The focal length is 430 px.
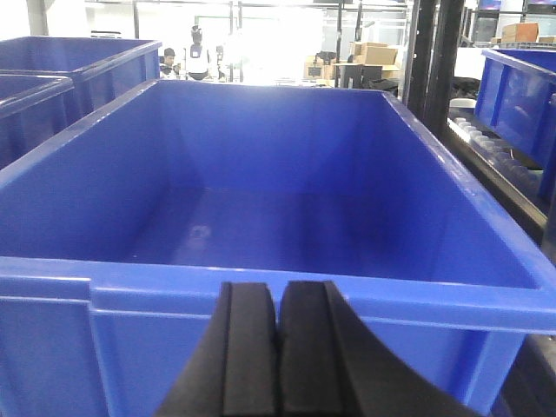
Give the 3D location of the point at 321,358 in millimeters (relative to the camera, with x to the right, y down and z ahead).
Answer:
(8, 31, 81)

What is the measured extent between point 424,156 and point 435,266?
112 millimetres

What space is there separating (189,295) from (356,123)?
19.47 inches

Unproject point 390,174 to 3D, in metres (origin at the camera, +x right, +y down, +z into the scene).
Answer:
(0.141, -0.025, 0.541)

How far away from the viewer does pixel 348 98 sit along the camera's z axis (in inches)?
25.01

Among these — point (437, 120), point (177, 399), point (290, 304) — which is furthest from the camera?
point (437, 120)

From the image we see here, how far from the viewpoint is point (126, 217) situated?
50.9 centimetres

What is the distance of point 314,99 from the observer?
637 mm

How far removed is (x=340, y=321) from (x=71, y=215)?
1.154ft

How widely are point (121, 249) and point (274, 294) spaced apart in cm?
34.0

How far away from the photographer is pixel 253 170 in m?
0.677

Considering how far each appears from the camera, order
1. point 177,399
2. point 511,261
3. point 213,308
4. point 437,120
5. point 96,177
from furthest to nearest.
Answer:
point 437,120 > point 96,177 > point 511,261 > point 213,308 > point 177,399

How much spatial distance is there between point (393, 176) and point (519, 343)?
32.0 centimetres

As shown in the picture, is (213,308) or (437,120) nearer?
(213,308)

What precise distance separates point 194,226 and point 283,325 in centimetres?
50.0

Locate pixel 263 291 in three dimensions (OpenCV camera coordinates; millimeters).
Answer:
(-3, 23, 103)

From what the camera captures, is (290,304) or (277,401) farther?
(290,304)

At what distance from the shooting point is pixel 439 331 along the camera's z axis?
223 mm

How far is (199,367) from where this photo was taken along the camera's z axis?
7.8cm

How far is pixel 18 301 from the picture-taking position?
0.218 meters

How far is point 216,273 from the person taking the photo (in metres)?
0.217

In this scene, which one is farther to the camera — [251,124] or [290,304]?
[251,124]

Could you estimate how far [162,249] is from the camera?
1.714 feet
